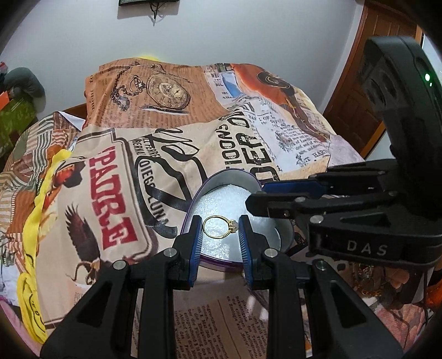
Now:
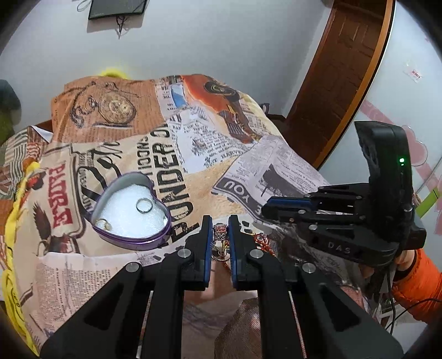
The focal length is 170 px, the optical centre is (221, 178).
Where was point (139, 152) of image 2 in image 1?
[222, 143]
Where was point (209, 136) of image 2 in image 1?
[290, 130]
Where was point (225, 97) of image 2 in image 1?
[281, 89]
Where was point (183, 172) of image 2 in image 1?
[278, 171]
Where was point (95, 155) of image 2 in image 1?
[156, 143]
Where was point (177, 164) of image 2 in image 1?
[269, 161]
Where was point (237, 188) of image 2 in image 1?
hidden
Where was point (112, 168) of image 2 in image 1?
[191, 161]
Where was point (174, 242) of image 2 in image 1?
hidden
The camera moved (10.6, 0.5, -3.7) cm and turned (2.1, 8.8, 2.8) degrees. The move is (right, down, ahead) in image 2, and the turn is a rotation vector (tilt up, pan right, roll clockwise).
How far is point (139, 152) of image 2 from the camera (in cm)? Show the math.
Match in image 1: (222, 143)
Lens distortion: too large to triangulate
Depth ≈ 27.3 cm
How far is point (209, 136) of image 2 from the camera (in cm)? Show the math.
Match in image 1: (290, 130)
Lens distortion: too large to triangulate
Depth ≈ 35.1 cm
